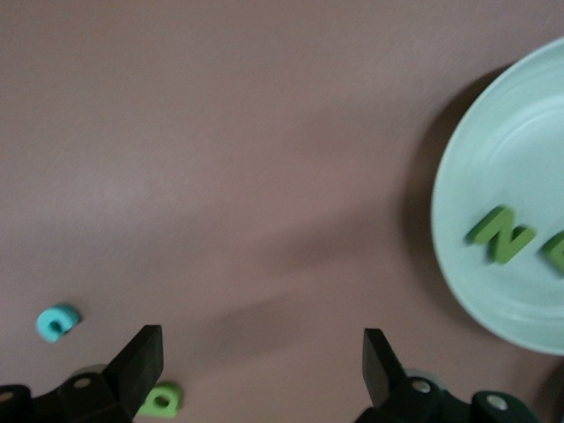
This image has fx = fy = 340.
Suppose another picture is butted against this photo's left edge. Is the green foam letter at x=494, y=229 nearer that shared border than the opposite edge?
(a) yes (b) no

b

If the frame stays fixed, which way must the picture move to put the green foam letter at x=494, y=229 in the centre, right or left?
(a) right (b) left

b

